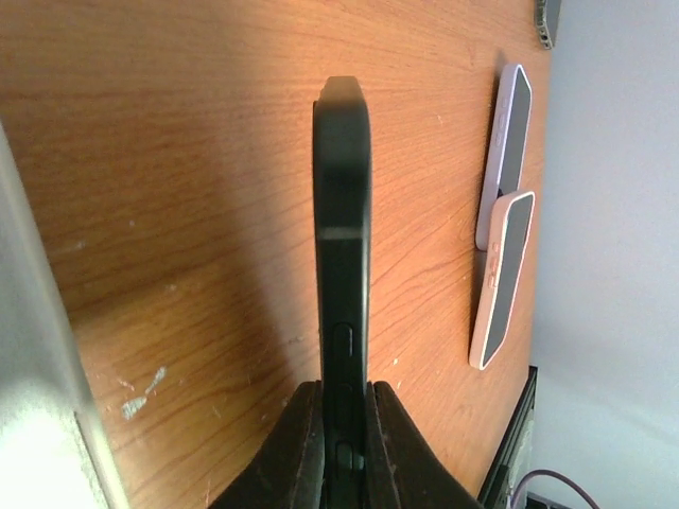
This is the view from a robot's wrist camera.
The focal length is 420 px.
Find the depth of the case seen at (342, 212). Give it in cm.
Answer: 6.4 centimeters
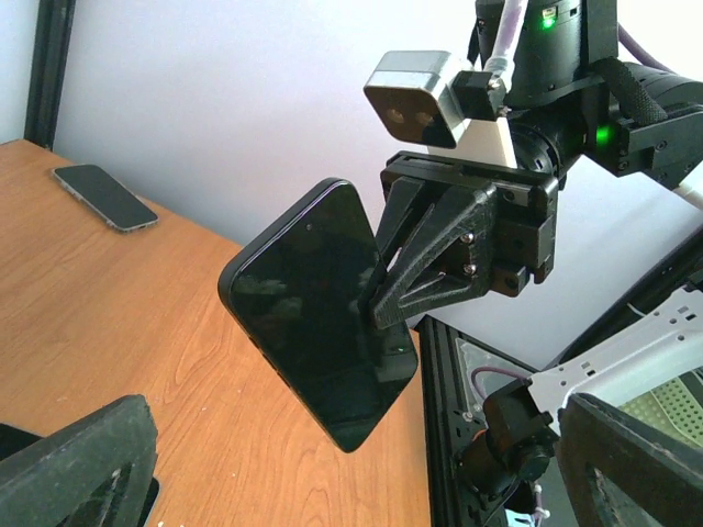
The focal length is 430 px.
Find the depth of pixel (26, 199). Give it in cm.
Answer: 55.2 centimeters
